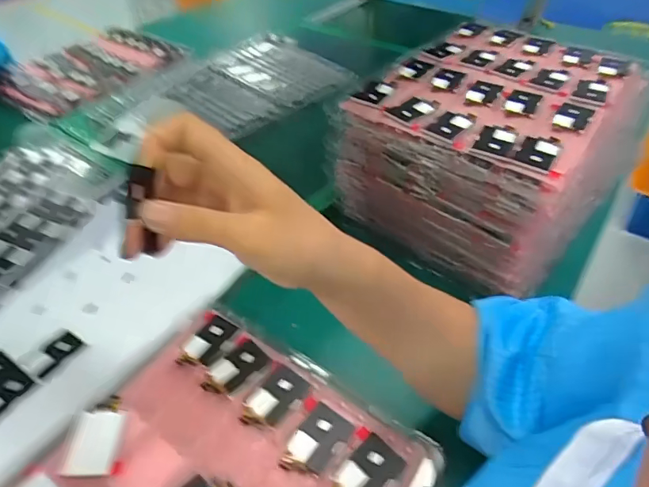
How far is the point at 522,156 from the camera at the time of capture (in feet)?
1.349

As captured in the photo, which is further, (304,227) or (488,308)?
(488,308)

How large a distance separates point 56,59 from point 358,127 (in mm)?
685

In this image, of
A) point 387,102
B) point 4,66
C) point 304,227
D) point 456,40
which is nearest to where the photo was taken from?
point 304,227

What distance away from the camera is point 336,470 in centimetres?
34.4

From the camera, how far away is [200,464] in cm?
34.9

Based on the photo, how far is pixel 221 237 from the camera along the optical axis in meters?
0.240

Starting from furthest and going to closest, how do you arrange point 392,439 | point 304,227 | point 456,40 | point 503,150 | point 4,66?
point 4,66 → point 456,40 → point 503,150 → point 392,439 → point 304,227

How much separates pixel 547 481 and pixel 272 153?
1.839 feet

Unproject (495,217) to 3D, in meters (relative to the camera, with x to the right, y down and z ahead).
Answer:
(0.158, -0.025, 0.430)

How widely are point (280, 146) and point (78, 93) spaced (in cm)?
37.6

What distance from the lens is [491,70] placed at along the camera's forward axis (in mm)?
528

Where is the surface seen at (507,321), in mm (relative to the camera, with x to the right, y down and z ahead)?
(136, 58, 352)

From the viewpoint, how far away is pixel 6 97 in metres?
0.747

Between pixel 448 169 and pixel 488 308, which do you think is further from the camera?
pixel 448 169

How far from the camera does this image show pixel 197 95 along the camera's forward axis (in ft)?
2.366

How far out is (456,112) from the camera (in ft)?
1.555

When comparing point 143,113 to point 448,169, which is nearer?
point 448,169

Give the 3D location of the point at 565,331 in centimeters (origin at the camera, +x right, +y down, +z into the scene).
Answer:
(15.4, 5.5, 30.2)

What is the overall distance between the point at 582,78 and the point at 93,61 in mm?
795

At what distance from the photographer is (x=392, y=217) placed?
1.740 ft

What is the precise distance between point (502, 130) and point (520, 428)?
0.265 metres

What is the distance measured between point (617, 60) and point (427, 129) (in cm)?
27.6
